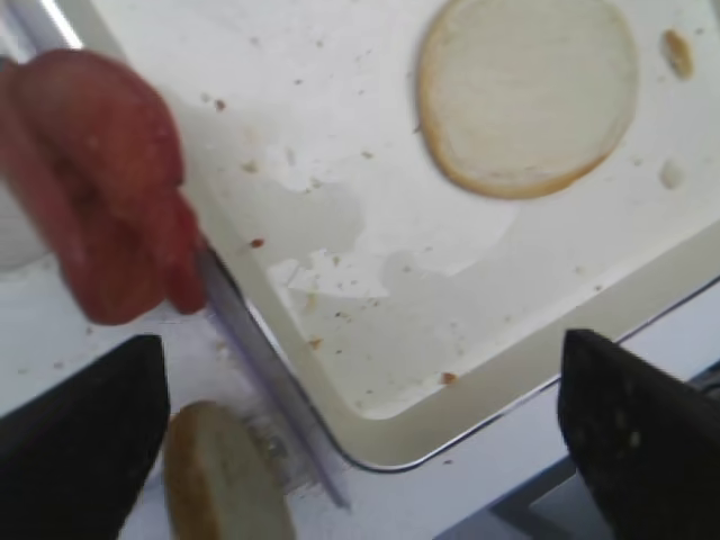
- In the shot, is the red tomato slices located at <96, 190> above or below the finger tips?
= Above.
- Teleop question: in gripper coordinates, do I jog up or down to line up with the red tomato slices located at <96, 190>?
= up
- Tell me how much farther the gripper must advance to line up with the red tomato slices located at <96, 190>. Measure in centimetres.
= 5.9
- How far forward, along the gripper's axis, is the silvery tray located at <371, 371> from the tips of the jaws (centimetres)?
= 10.1
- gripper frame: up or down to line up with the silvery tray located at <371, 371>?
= down
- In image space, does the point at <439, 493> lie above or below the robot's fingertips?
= Below.
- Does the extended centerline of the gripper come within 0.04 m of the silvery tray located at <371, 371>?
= No.
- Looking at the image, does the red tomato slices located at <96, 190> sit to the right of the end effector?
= No.
